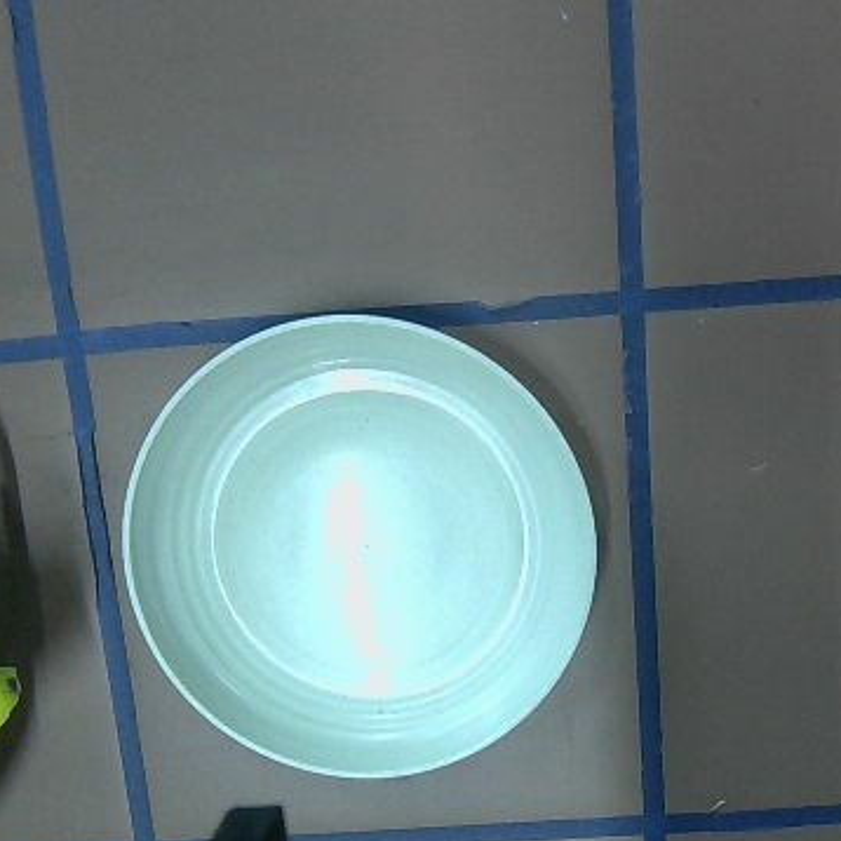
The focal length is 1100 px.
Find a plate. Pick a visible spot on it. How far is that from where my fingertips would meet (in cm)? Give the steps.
Where the fingertips would meet: pixel (617, 827), depth ≈ 15.9 cm
Plate: pixel (360, 539), depth ≈ 47.3 cm
Ahead = object depth − fingertip depth = 47.3 − 15.9 = 31.4 cm
Right of the fingertips ≈ -8.8 cm
Down from the fingertips ≈ -4.8 cm
Straight-line distance = √(ahead² + right² + down²) = √(31.4² + (-8.8)² + (-4.8)²) = 33.0 cm
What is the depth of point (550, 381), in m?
0.465
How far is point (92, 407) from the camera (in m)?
0.471
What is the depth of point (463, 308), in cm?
45.9
